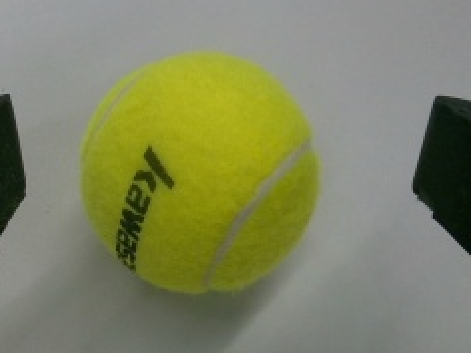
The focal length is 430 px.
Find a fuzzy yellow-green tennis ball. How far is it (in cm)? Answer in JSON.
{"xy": [198, 156], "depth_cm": 9.2}
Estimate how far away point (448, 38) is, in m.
0.20
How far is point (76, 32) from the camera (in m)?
0.18
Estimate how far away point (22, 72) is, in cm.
17.3
